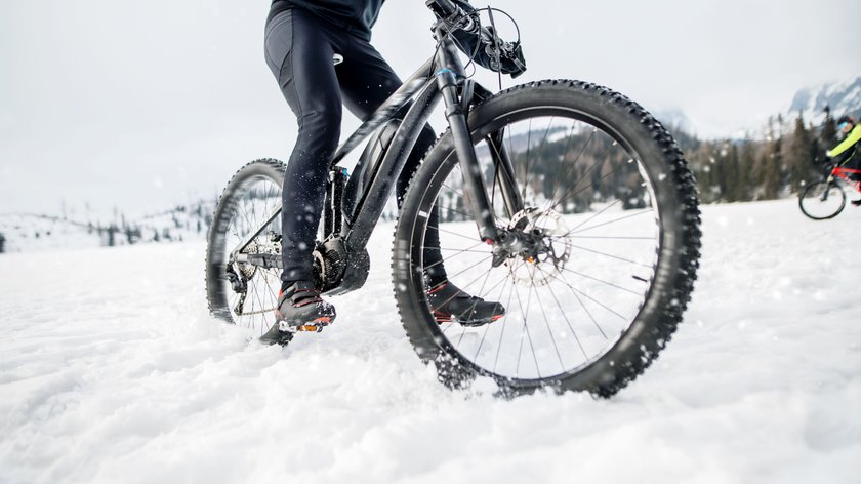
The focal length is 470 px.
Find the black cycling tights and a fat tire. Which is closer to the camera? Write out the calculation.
Black cycling tights: pixel (323, 121), depth ≈ 147.5 cm
Fat tire: pixel (668, 255), depth ≈ 94.3 cm
Compare the depths: 94.3 < 147.5
Closer to the camera: fat tire
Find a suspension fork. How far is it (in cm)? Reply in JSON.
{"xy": [463, 142], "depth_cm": 118.6}
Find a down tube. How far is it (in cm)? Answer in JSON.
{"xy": [392, 166], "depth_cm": 147.3}
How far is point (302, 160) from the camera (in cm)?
148.7
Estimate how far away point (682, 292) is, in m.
0.93
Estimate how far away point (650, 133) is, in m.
0.97
